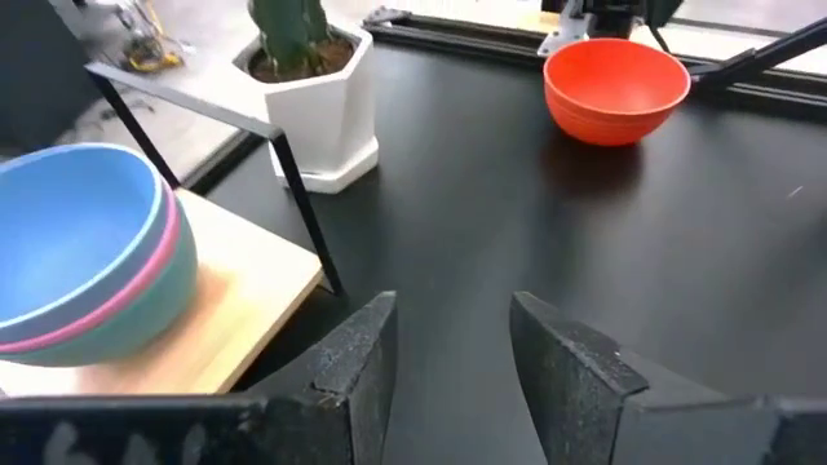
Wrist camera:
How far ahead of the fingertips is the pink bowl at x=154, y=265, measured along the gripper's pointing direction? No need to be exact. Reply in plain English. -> The gripper's remaining advance to be level with the pink bowl at x=154, y=265 is 14 cm.
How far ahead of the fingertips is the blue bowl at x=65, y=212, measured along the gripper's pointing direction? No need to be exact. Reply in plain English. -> The gripper's remaining advance to be level with the blue bowl at x=65, y=212 is 20 cm.
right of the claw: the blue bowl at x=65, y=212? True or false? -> False
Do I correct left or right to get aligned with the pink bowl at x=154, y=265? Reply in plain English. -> Measured against the claw, the pink bowl at x=154, y=265 lies left.
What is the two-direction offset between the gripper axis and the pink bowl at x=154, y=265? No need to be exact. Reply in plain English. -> The sideways and vertical offset from the gripper's axis to the pink bowl at x=154, y=265 is 18 cm to the left and 5 cm down.
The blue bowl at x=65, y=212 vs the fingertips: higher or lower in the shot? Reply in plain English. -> In the shot, the blue bowl at x=65, y=212 appears higher than the fingertips.
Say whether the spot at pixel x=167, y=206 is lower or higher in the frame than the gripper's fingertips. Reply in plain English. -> The spot at pixel x=167, y=206 is higher in the frame.
